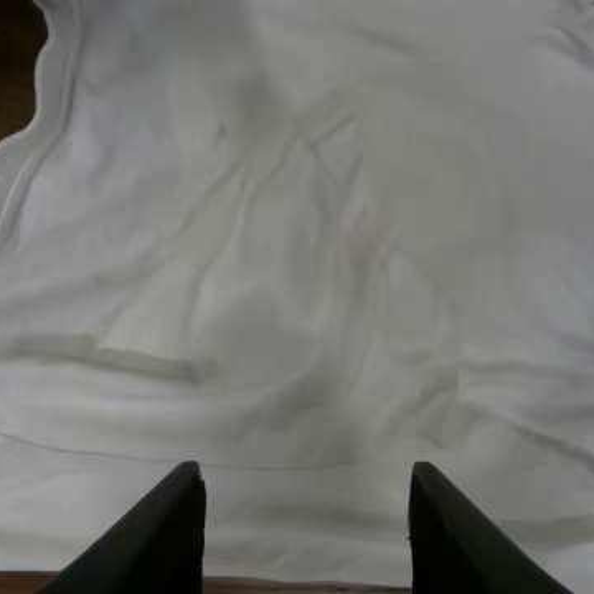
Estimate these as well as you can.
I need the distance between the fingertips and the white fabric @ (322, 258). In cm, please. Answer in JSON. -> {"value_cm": 17.1}
